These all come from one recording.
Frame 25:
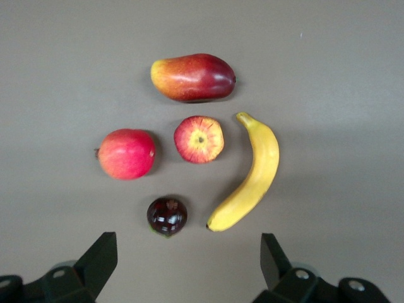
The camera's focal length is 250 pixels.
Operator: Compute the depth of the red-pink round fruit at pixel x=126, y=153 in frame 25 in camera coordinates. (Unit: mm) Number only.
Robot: 330
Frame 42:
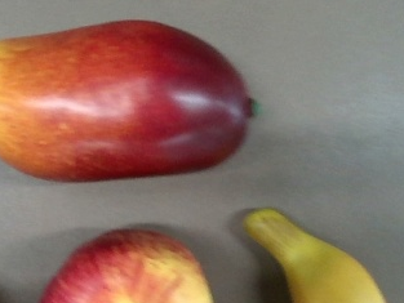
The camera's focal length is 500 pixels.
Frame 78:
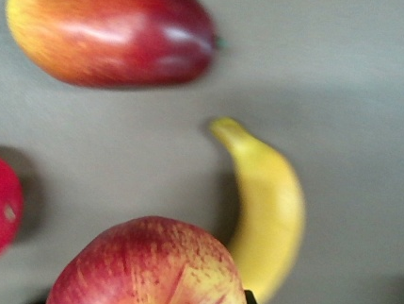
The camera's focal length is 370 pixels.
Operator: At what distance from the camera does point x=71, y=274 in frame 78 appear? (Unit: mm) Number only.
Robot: 112
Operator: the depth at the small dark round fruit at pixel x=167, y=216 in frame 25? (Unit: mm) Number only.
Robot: 358
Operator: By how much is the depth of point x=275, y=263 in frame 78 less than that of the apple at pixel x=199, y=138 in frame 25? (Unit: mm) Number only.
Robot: 87
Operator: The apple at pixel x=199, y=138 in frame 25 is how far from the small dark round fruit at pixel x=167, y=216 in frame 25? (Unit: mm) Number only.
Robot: 123
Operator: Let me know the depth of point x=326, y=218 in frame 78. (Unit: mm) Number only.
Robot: 287
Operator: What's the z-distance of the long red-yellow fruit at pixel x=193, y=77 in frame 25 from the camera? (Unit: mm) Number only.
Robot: 328
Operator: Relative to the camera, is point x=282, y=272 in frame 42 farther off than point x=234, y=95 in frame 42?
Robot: Yes
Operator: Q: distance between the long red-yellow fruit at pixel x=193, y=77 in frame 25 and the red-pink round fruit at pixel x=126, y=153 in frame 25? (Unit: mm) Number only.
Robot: 137
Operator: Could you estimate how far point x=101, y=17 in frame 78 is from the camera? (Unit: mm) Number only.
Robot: 189
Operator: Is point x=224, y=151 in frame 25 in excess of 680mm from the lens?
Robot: No
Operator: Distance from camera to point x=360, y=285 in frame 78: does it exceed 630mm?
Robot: No
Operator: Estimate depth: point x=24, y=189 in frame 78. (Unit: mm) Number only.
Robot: 253
